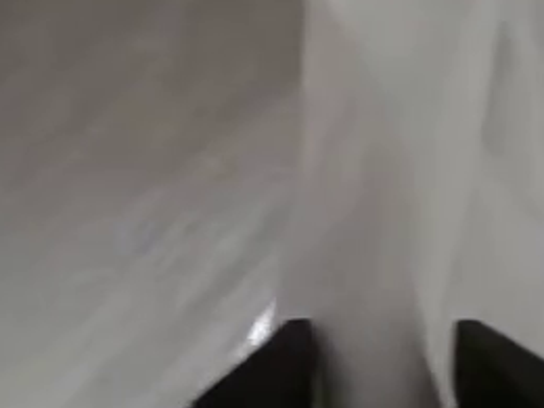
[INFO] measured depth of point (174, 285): 7.9 inches
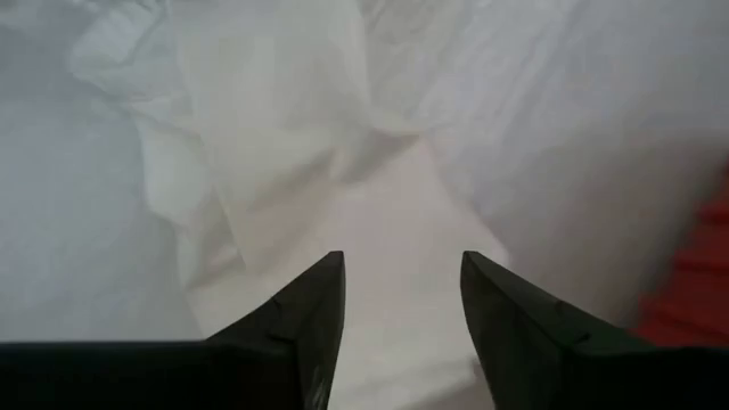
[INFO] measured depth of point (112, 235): 7.9 inches
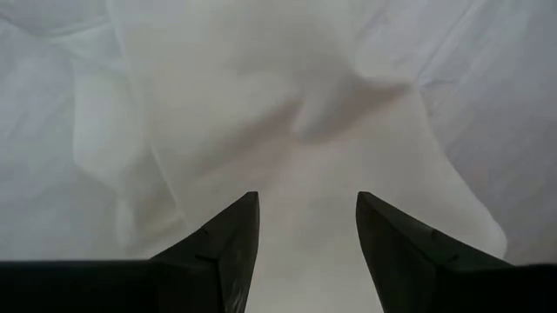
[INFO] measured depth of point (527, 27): 5.1 inches
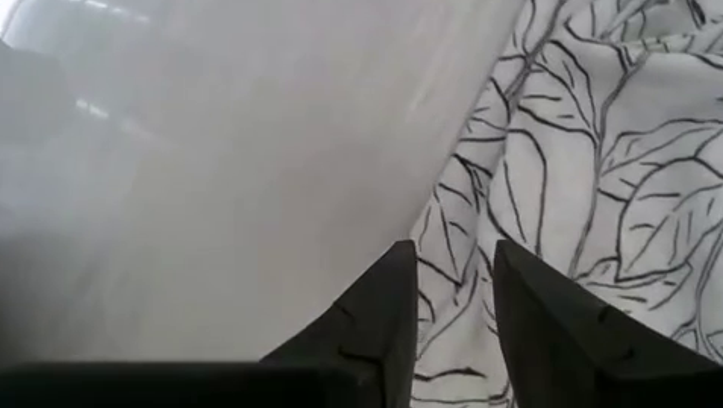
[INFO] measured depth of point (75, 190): 8.5 inches
